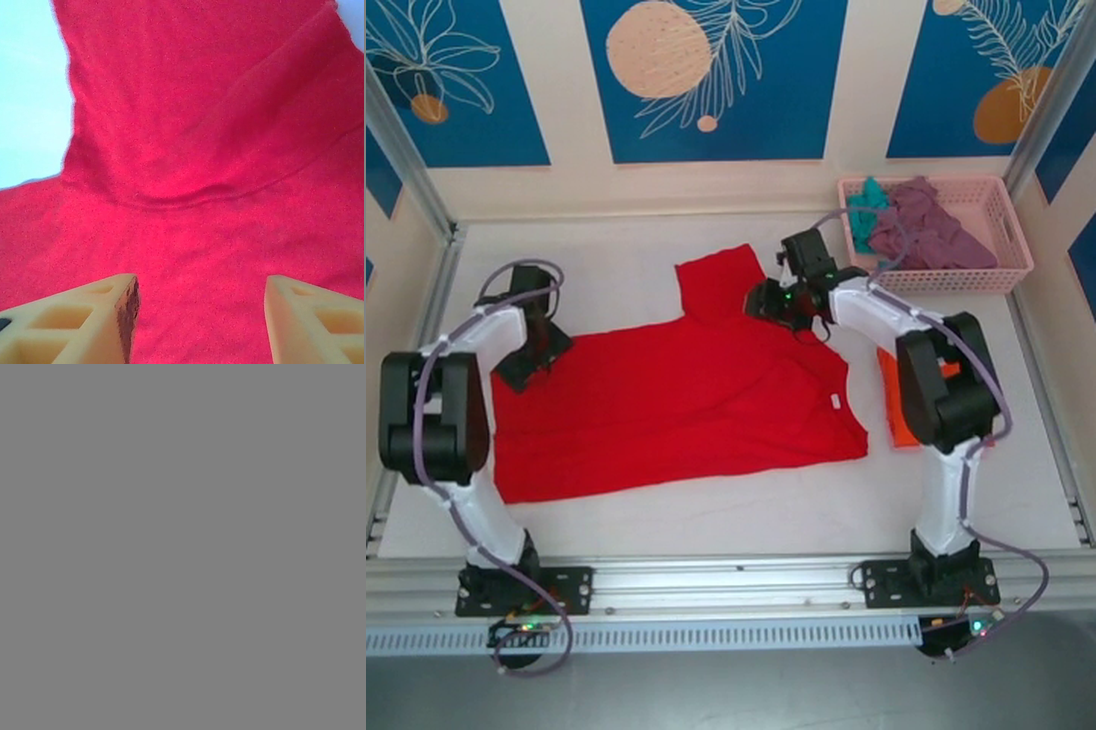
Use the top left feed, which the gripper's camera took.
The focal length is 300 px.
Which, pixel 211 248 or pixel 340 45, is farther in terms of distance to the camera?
pixel 211 248

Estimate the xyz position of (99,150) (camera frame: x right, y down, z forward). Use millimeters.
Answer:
(-57, -22, 212)

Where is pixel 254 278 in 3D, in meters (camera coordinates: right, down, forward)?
(0.038, 0.050, 0.153)

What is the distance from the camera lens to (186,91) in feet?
0.562

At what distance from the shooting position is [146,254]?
0.193 m

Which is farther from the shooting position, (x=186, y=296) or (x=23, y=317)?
(x=186, y=296)

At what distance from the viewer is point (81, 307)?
2.87 inches

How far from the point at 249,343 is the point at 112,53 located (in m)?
0.195

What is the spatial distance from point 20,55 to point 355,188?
0.281m

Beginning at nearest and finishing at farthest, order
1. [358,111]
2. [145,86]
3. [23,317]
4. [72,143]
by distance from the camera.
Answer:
[23,317]
[358,111]
[145,86]
[72,143]

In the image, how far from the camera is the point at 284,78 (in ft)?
0.454

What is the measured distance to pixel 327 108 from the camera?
130 mm

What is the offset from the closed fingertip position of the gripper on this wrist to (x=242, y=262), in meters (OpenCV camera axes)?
(0.026, 0.009, 0.063)

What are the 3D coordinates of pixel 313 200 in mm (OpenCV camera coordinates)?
(61, 9, 135)

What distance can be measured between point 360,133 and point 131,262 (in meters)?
0.154

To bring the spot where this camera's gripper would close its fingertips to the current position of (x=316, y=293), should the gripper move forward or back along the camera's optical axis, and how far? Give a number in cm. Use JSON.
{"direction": "back", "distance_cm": 1.8}

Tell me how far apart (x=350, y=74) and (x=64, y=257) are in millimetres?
229

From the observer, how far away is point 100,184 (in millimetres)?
212

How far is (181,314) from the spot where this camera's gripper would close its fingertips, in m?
0.098

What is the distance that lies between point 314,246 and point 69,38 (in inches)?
8.64

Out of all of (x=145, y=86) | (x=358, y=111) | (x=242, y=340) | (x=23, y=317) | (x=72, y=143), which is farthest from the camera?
(x=72, y=143)

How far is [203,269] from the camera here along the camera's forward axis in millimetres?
170

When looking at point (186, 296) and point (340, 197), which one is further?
point (186, 296)

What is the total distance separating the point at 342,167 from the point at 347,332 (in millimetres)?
79

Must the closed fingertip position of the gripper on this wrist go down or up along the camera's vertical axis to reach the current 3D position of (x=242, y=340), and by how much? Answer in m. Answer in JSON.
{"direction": "down", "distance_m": 0.052}

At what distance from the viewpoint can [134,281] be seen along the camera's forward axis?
0.293ft

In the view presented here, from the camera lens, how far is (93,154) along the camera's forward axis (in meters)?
0.215
